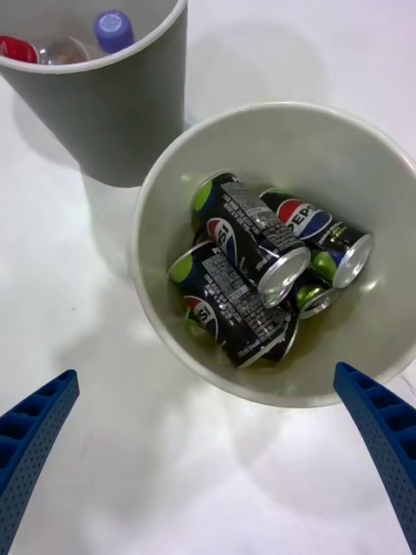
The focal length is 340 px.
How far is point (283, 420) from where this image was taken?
0.41m

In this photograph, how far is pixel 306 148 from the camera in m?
0.28

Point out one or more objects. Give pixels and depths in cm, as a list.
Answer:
- plastic bottle [113, 30]: 36.0 cm

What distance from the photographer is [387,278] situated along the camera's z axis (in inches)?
11.05

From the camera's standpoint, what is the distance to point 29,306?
43.3 centimetres

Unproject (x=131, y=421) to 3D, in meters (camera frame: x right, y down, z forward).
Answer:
(-0.087, 0.168, 0.405)

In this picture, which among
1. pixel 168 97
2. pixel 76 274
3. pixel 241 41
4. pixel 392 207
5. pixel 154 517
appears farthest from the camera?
pixel 241 41

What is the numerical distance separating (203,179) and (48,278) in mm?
267

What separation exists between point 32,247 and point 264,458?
1.303ft

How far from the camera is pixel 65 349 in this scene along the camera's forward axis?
42.2 centimetres

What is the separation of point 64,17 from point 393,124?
0.46 meters

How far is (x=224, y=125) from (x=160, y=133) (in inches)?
6.21

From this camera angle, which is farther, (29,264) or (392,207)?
(29,264)

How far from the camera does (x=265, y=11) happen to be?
552 mm

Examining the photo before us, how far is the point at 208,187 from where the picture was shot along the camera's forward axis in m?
0.29

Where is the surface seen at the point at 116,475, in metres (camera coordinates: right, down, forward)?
(-0.101, 0.226, 0.389)

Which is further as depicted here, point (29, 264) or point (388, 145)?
point (29, 264)

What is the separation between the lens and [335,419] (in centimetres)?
41.2
